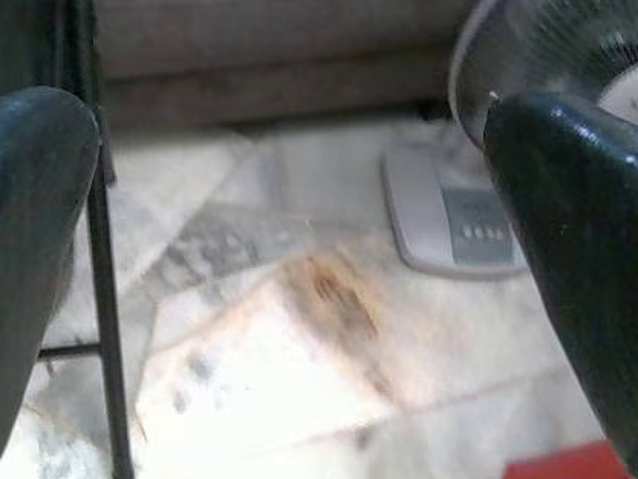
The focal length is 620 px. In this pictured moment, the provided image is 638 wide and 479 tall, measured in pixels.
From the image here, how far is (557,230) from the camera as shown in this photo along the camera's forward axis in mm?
85

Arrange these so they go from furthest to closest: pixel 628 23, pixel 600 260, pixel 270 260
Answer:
pixel 270 260 → pixel 628 23 → pixel 600 260

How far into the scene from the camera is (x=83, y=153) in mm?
90

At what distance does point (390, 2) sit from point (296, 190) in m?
0.331

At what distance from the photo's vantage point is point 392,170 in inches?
40.05

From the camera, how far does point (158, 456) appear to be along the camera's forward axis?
748mm

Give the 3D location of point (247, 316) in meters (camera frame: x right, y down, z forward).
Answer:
(-0.101, 0.104, 0.868)

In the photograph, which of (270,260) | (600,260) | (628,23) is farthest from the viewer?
(270,260)

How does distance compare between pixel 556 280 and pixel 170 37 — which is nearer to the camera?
pixel 556 280

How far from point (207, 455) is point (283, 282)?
0.846 ft

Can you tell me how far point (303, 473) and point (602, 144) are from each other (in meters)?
0.756

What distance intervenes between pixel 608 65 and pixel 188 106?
53.3cm

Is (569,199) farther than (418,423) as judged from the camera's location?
No

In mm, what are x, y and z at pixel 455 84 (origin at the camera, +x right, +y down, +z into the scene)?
(150, -172, 687)

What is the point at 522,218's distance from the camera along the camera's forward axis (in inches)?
3.73

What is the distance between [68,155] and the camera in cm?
8.3

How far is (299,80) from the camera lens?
0.886 m

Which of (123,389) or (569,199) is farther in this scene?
(123,389)

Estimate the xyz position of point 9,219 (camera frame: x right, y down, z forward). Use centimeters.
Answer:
(-3.3, -0.2, 6.5)

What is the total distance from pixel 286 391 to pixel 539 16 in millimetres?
541

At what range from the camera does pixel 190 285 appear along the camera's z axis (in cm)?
87.6

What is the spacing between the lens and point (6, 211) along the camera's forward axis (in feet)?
0.211
